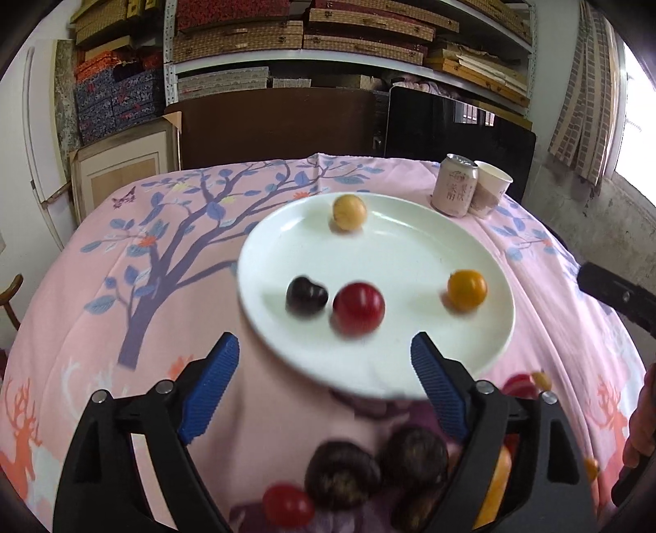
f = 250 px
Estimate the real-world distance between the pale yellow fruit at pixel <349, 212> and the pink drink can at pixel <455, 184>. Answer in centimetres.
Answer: Straight line: 19.0 cm.
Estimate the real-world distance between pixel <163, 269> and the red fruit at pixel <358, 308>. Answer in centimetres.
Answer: Straight line: 21.1 cm.
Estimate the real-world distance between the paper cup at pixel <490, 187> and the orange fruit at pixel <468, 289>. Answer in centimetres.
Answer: Straight line: 24.2 cm.
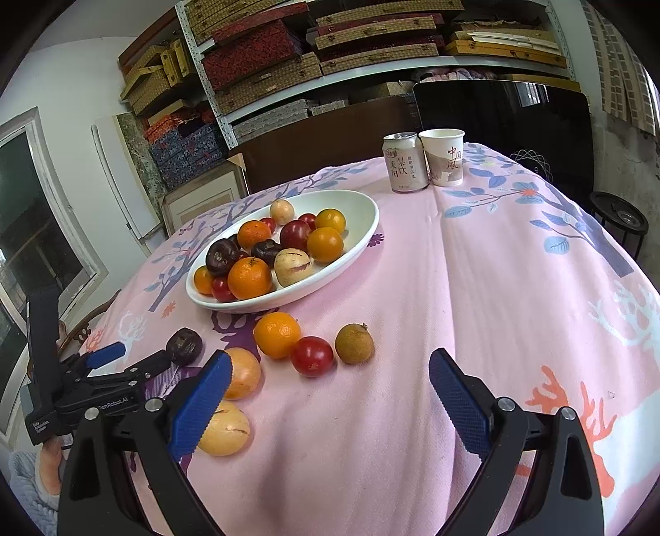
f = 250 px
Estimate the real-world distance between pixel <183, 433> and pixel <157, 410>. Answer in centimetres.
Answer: Straight line: 1.2 cm.
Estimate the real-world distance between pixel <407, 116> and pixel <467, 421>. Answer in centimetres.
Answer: Straight line: 117.1 cm.
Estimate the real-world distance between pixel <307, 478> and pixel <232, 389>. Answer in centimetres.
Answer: Straight line: 8.3 cm.
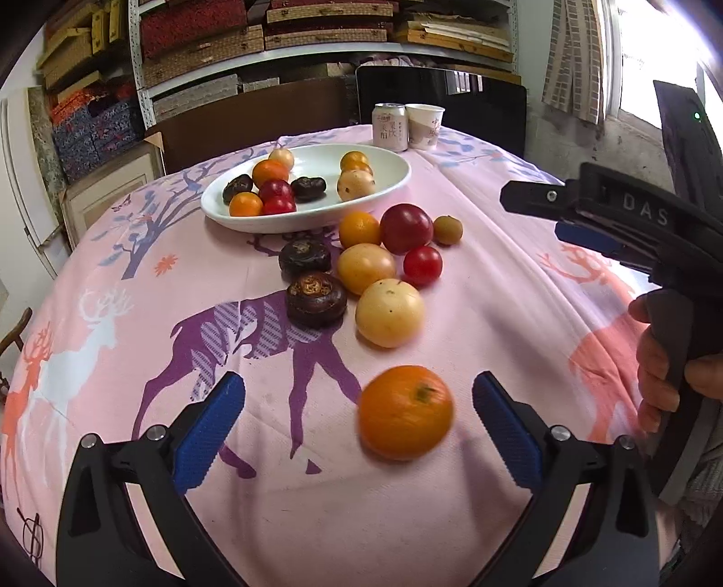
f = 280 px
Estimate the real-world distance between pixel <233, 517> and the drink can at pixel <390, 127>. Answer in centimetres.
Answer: Straight line: 53.0 cm.
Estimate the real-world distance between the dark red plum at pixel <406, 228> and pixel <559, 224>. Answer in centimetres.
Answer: Straight line: 13.1 cm.
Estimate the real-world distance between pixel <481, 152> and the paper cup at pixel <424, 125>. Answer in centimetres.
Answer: Straight line: 11.4 cm.
